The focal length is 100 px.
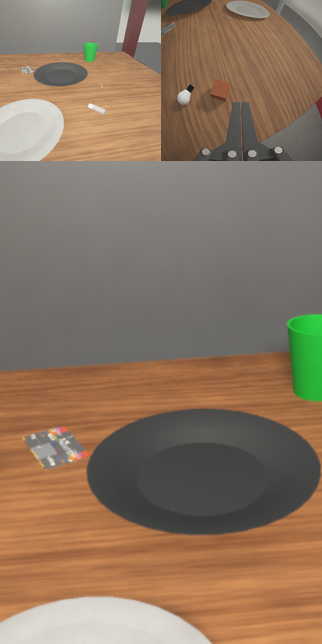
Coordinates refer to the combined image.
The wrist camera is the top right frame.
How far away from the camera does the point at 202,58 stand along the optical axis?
0.217m

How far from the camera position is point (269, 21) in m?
0.356

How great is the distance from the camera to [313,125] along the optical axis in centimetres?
114.0

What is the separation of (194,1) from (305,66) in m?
0.620

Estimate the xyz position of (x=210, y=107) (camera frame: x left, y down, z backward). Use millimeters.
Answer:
(61, 52, -175)

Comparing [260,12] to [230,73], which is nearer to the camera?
[230,73]

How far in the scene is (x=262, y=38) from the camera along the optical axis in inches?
11.37

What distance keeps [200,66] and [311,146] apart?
182.6 centimetres

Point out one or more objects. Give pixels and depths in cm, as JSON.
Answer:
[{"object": "plate", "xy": [247, 9], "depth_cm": 37.3}, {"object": "card", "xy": [166, 29], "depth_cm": 24.2}, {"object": "block", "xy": [219, 90], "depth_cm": 16.3}, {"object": "bulb", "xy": [185, 95], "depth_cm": 15.2}]

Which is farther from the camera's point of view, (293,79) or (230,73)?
(293,79)

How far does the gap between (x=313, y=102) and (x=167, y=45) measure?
477 millimetres

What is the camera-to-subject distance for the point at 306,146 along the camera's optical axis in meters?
0.975

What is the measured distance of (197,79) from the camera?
0.193 m

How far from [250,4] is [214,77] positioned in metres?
0.457

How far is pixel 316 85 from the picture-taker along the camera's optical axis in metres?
0.252

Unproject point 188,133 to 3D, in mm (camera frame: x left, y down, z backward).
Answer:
(102, 101, -144)

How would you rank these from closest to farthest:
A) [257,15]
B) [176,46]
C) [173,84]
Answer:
[173,84] < [176,46] < [257,15]

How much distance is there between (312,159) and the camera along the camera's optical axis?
0.872 metres
